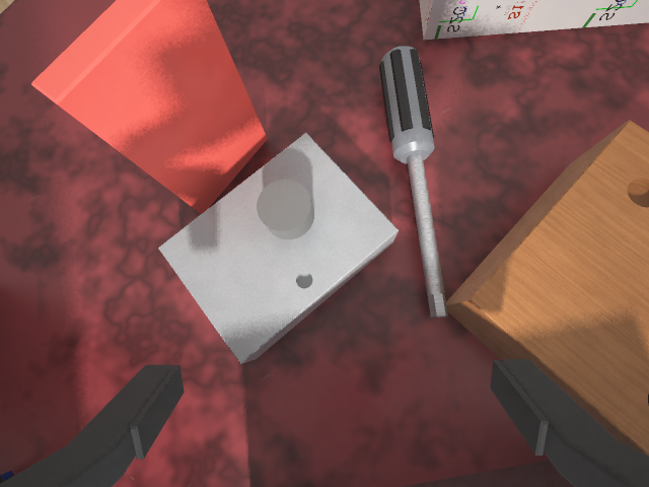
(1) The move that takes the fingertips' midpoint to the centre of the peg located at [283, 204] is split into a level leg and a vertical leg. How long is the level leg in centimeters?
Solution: 6.7 cm
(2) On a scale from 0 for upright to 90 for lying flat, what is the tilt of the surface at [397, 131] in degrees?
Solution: 38°
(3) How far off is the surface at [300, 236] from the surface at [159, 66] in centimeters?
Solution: 8.0 cm
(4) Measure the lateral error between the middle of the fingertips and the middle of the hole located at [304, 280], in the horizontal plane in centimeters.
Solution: 3.7 cm
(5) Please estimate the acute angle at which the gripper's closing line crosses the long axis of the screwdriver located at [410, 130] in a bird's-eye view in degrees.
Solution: 87°
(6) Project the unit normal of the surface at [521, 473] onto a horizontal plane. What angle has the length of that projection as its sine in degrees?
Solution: 90°
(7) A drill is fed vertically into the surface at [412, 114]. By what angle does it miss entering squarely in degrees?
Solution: 9°
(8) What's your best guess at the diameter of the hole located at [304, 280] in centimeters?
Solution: 0.7 cm
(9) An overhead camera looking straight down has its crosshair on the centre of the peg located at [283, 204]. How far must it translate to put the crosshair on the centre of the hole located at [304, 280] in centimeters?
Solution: 3.0 cm
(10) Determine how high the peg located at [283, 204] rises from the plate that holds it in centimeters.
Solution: 1.4 cm
